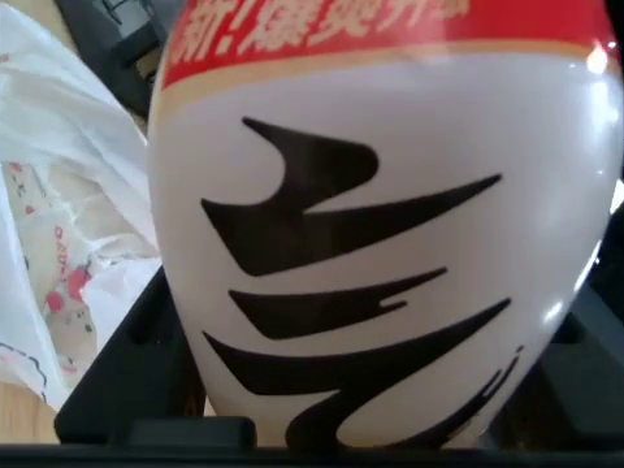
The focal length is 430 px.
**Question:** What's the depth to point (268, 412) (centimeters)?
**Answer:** 7.2 cm.

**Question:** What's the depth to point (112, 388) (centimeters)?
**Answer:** 7.1 cm.

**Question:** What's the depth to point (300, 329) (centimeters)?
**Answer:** 6.1 cm.

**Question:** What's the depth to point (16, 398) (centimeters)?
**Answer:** 26.6 cm.

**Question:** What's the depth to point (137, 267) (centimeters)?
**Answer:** 36.3 cm.

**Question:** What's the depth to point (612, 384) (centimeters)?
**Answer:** 7.1 cm.

